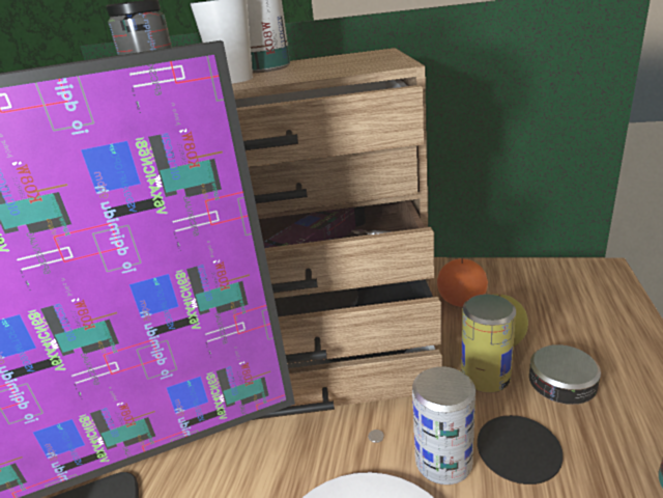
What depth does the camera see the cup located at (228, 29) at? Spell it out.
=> Sixty-one centimetres
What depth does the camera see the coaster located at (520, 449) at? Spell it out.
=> Fifty-eight centimetres
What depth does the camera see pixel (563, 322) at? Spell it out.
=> Seventy-eight centimetres
